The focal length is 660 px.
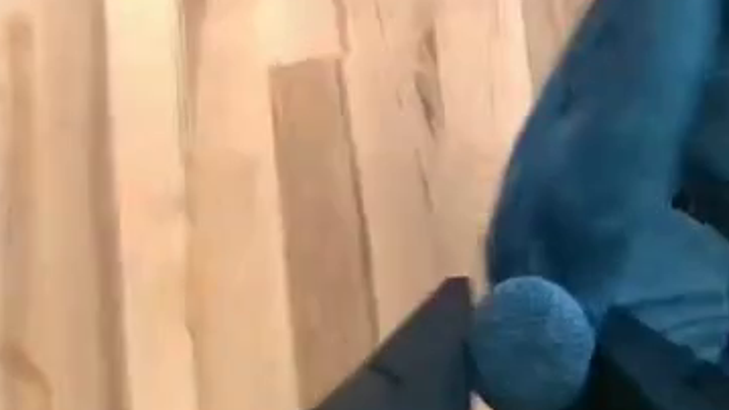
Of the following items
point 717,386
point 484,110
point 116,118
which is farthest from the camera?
point 116,118

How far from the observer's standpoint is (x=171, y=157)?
356 mm

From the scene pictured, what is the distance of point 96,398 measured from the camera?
357 millimetres

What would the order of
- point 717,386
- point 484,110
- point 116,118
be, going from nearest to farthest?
point 717,386
point 484,110
point 116,118

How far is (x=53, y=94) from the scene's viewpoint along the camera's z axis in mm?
375

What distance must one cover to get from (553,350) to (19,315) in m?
0.36

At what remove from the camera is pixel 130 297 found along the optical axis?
14.02 inches

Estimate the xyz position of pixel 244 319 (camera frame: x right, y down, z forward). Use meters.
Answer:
(-0.058, 0.057, 0.341)

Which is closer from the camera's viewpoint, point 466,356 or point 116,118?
point 466,356

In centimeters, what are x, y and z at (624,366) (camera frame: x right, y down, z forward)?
(2.9, 1.8, 7.0)

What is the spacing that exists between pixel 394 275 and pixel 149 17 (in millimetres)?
191

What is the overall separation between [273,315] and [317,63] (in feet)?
0.42

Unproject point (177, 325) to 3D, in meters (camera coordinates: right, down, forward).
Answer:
(-0.093, 0.061, 0.349)

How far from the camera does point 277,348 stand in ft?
1.10

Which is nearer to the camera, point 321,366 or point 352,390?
point 352,390

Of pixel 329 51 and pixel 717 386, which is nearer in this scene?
pixel 717 386

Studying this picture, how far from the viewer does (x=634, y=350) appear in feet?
0.24

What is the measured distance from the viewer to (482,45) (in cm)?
32.1

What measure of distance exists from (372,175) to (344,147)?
2.1cm

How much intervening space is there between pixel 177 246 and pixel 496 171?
6.57 inches

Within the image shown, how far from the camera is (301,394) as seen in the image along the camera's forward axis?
33.1cm

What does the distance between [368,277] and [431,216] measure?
0.04 metres

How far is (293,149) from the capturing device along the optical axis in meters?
0.34
